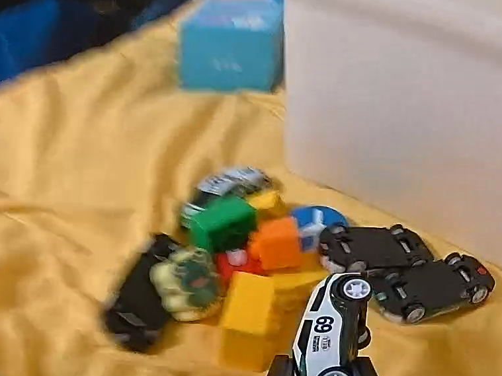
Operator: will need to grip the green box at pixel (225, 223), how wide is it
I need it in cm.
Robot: About 3.4 cm.
